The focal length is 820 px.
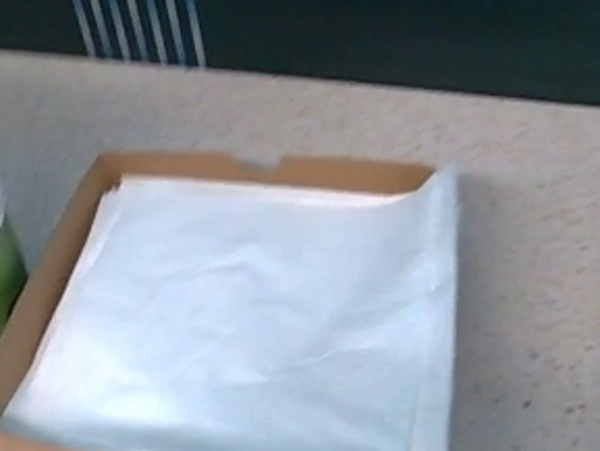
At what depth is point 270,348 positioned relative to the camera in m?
0.42

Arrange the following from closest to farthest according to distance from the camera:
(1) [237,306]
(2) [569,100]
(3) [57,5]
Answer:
(1) [237,306]
(2) [569,100]
(3) [57,5]

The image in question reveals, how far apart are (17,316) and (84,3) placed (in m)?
0.35

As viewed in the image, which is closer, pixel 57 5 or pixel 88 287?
pixel 88 287

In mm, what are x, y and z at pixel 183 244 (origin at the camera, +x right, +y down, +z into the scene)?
(-70, 11, 485)

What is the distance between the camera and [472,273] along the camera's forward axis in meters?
0.50

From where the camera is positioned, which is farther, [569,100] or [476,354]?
[569,100]

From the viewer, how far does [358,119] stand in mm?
614

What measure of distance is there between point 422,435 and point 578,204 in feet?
0.79

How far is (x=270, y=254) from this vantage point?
472 millimetres

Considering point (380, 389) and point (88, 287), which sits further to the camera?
point (88, 287)

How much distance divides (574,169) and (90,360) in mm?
329

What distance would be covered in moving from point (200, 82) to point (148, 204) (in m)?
0.19

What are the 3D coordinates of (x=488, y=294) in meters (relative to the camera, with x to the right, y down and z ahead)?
(0.105, 0.040, 0.487)

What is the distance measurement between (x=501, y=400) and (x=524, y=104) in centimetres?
24.7

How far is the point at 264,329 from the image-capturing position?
1.409ft

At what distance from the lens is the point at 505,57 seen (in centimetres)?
59.4

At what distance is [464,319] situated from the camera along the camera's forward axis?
0.48 meters

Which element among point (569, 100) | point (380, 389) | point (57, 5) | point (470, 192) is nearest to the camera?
point (380, 389)

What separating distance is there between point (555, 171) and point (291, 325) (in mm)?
224

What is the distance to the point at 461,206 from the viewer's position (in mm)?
540

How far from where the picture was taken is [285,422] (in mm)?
376

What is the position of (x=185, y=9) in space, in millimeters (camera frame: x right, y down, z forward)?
(-92, -172, 652)
